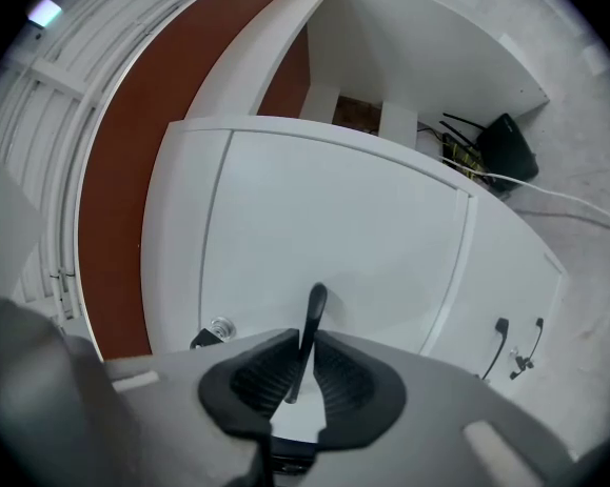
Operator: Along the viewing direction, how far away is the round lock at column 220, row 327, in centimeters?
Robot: 10.3cm
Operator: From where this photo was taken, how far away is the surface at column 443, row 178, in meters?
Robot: 0.085m
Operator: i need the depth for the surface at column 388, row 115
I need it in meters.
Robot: 0.473m
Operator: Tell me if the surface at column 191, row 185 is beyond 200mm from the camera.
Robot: no
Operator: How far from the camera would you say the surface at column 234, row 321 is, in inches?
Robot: 4.1in
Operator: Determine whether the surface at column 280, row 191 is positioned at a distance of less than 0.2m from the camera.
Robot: yes
